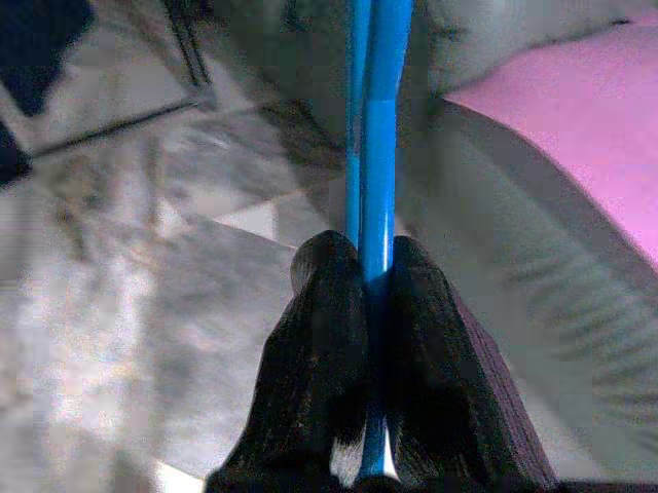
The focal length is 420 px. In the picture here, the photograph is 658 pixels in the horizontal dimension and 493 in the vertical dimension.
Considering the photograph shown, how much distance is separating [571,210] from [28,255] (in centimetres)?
96.4

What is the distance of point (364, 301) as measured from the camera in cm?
7.3

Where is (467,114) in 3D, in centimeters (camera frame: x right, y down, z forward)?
(15.3, -14.2, 46.3)

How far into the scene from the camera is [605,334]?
0.416 meters

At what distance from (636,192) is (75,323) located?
88.1 cm

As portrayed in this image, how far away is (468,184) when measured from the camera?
49.1cm

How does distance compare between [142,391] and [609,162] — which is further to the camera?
[142,391]

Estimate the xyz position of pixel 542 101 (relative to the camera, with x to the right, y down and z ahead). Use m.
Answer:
(0.221, -0.146, 0.431)

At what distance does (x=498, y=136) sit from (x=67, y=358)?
78.9 centimetres

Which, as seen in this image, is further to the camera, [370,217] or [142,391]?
[142,391]

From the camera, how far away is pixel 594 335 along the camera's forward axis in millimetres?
426

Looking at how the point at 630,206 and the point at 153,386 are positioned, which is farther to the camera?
the point at 153,386

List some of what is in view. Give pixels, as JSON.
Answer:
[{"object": "blue hanger", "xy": [374, 154]}]

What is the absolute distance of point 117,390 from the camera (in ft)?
2.342

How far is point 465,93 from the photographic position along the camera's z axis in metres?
0.473

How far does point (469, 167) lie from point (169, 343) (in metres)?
0.601

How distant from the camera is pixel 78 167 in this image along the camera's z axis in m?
0.952

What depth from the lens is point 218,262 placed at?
0.847 meters
